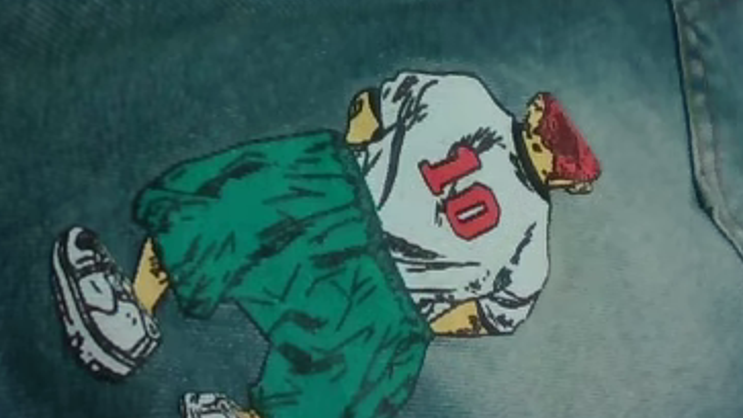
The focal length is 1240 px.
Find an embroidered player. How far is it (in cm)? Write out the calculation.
Position in the image: (396, 234)
Endpoints: (267, 140), (413, 384)
Size in pixels = sqrt((413 - 267)^2 + (384 - 140)^2) = 284 px
Actual size ≈ 5.4 cm
Distance from the camera = focal length * actual size / size in pixels = 1240 * 5.4 / 284 = 23.6 cm
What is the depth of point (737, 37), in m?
0.368
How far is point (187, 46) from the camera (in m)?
0.226
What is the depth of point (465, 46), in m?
0.286
